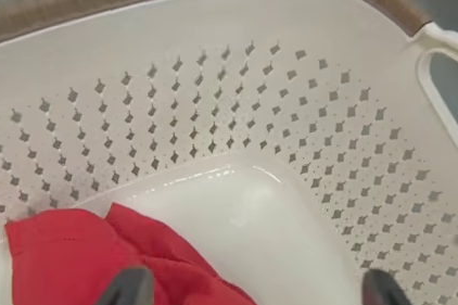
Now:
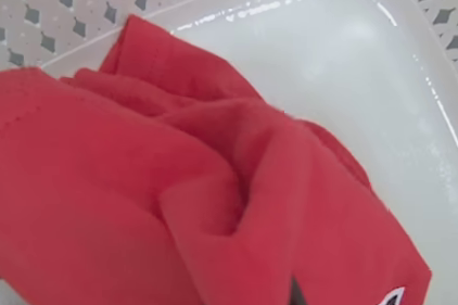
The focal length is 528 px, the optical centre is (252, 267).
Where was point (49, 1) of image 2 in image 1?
[57, 178]
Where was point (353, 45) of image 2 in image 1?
[259, 202]
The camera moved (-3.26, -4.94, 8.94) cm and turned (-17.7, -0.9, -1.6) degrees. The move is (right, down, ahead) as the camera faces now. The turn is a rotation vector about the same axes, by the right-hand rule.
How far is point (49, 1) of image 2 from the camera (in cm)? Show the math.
Match in image 1: (57, 178)
Lens distortion: too large to triangulate
Depth ≈ 18.5 cm
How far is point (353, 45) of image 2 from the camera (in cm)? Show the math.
Match in image 1: (259, 202)
Lens distortion: small
Corrected for the turn = (259, 202) rotated by (17.7, 0.9, 1.6) degrees = (273, 24)
Shift in x = 273 − 353 = -80 px
Pixels from centre = 273 − 252 = 21 px
Depth = (focal length × move right − pixels from centre × move ahead) / shift = (528 × (-3.26) − 21 × 8.94) / (-80) = (-1721.28 − 187.74) / (-80) = -1909.02 / (-80) = 23.9 cm
